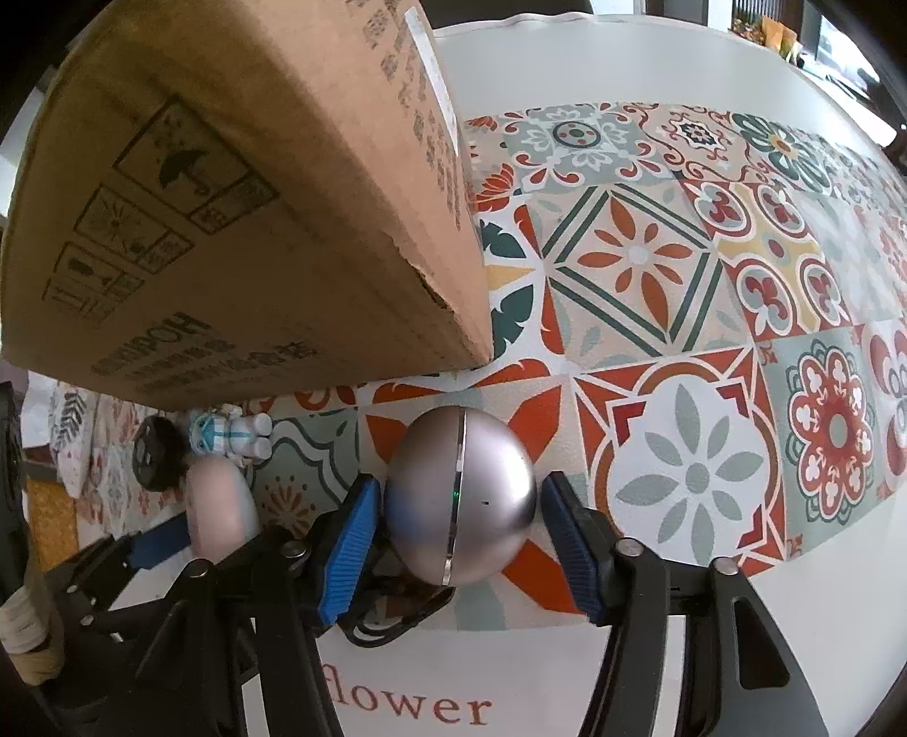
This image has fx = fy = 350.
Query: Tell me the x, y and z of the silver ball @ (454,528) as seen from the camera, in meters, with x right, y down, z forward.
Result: (-0.001, 0.043, 0.102)
